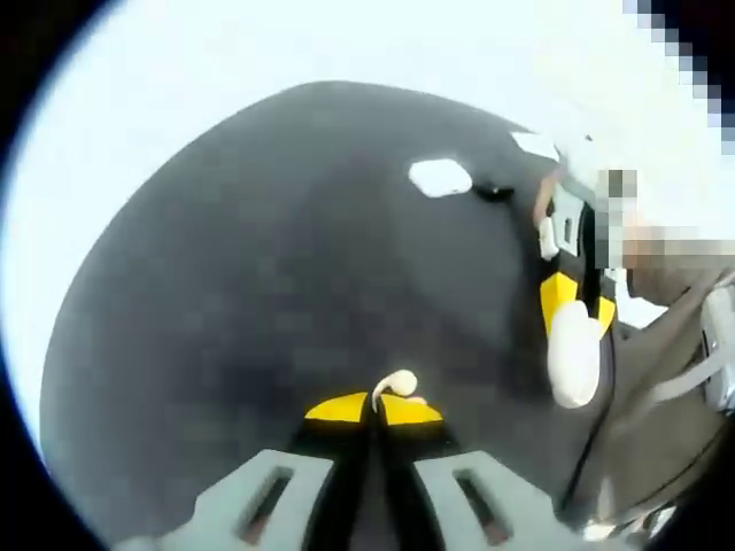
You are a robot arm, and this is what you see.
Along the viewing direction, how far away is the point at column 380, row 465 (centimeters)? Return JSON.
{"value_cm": 9.6}
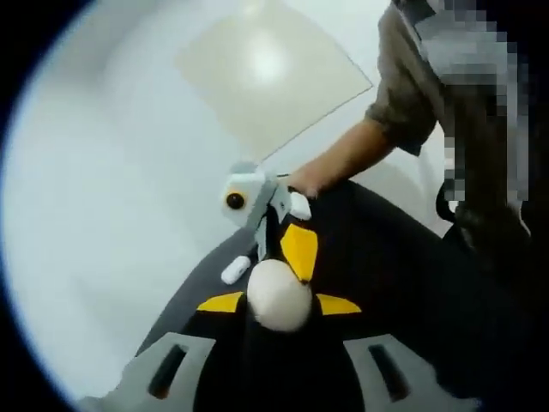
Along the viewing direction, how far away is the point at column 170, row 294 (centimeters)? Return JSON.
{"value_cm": 53.9}
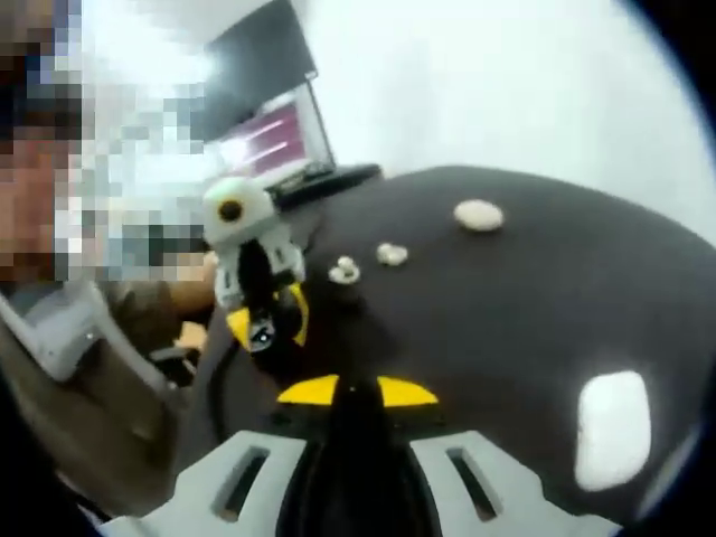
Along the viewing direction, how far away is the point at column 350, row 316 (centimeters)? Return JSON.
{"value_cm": 18.9}
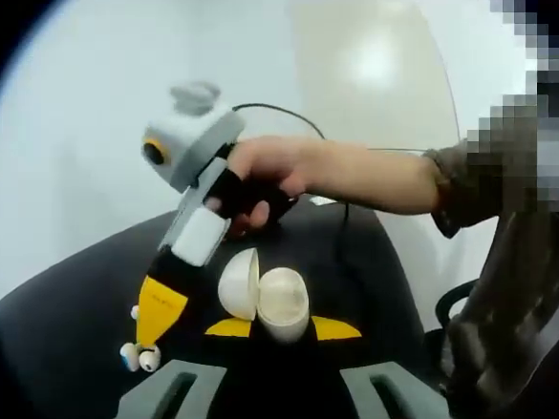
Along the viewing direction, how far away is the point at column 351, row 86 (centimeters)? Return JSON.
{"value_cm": 55.1}
